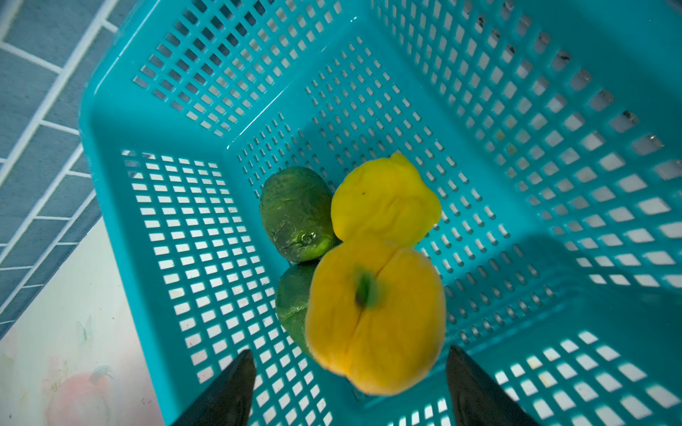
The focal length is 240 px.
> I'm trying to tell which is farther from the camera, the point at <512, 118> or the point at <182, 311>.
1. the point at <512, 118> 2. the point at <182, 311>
2. the point at <182, 311>
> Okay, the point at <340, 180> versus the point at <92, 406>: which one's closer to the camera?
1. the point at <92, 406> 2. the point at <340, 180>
2. the point at <340, 180>
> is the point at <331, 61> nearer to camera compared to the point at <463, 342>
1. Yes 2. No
2. No
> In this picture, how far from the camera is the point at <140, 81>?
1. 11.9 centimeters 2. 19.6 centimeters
2. 19.6 centimeters
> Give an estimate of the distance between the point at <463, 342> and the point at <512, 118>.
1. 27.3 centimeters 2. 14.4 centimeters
2. 14.4 centimeters
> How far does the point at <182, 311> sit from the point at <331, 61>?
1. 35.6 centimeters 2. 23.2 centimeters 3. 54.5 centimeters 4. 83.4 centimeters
2. 23.2 centimeters
